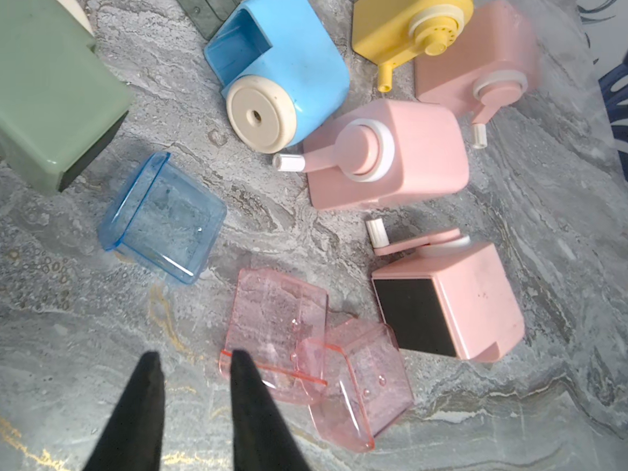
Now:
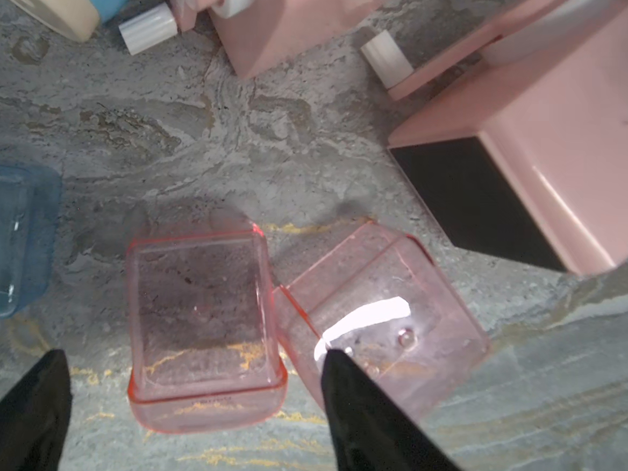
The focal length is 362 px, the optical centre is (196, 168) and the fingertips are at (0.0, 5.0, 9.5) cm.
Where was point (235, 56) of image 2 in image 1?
[316, 196]
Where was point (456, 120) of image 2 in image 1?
[417, 271]
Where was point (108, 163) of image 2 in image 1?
[238, 220]
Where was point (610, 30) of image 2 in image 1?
[474, 257]
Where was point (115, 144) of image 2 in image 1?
[244, 212]
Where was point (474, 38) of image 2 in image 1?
[419, 241]
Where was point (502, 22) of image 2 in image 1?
[432, 238]
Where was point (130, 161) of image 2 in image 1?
[249, 225]
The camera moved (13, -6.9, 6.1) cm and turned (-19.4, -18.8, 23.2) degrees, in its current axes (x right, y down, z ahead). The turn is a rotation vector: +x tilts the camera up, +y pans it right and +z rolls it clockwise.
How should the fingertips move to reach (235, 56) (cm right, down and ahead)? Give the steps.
Same point in image 1: (316, 196)
Lens distortion: small
With the camera's turn undone = (316, 196) rotated by (19.4, 18.8, -23.2) degrees = (454, -26)
Parallax in x = 454 - 235 = 219 px
Pixels from centre = 454 - 196 = 258 px
Depth = (focal length · move right - pixels from centre · move ahead) / parallax = (362 · 13 - 258 · 6.1) / 219 = (4706 - 1573.8) / 219 = 3132.2 / 219 = 14.3 cm
Right of the camera ≈ 1.5 cm
Down from the camera ≈ -4.1 cm
From the fingertips = (right, down, depth) - fingertips = (1.5, -4.1, 14.3) - (0.0, 5.0, 9.5) = (1.5, -9.1, 4.8) cm
Is that point where the fingertips would close? no
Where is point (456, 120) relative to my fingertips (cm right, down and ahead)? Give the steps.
Same point in image 1: (417, 271)
Lens distortion: small
With the camera's turn undone = (417, 271) rotated by (19.4, 18.8, -23.2) degrees = (636, 4)
Parallax in x = 636 - 456 = 180 px
Pixels from centre = 636 - 196 = 440 px
Depth = (focal length · move right - pixels from centre · move ahead) / parallax = (362 · 13 - 440 · 6.1) / 180 = (4706 - 2684) / 180 = 2022 / 180 = 11.2 cm
Right of the camera = (x - centre x) · depth / focal length = (456 - 196) · 11.2 / 362 = 8.0 cm
Down from the camera = (y - centre y) · depth / focal length = (120 - 168) · 11.2 / 362 = -1.5 cm
From the fingertips = (right, down, depth) - fingertips = (8.0, -1.5, 11.2) - (0.0, 5.0, 9.5) = (8.0, -6.5, 1.7) cm
Is that point where the fingertips would close? no
